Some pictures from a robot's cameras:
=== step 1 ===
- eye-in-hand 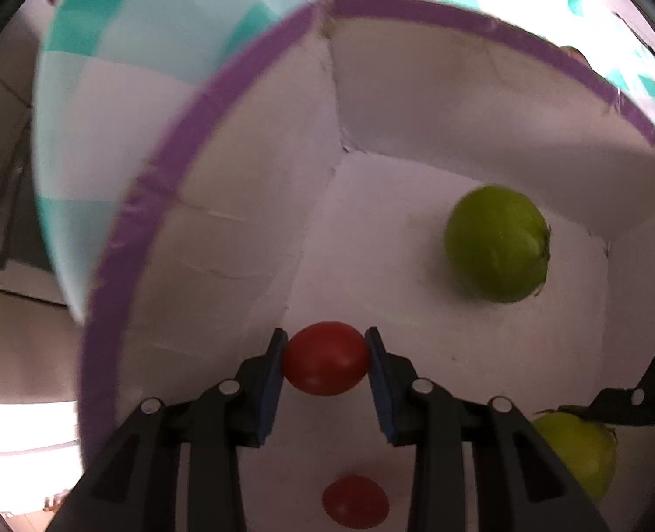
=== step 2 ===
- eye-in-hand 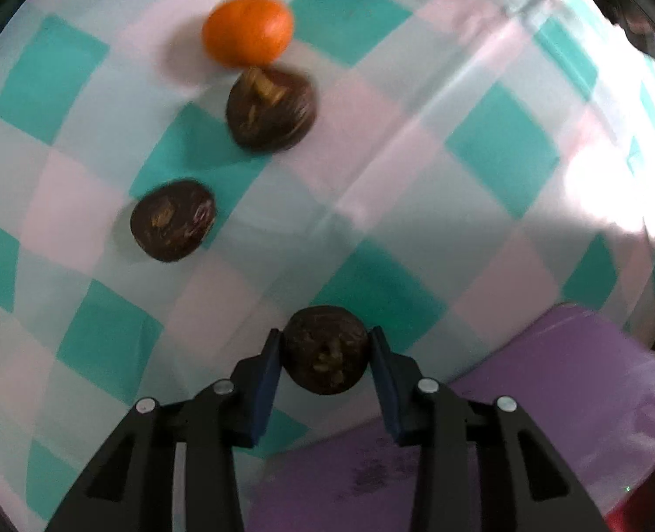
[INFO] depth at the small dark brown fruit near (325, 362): 0.110 m
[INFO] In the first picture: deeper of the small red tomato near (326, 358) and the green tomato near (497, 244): the green tomato
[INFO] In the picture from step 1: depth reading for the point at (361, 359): 0.097 m
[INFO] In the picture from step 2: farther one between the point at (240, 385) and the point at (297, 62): the point at (297, 62)
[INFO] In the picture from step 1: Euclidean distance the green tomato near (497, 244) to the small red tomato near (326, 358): 0.104 m
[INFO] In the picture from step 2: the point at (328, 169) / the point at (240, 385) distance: 0.112 m
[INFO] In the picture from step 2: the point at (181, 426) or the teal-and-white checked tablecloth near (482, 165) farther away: the teal-and-white checked tablecloth near (482, 165)
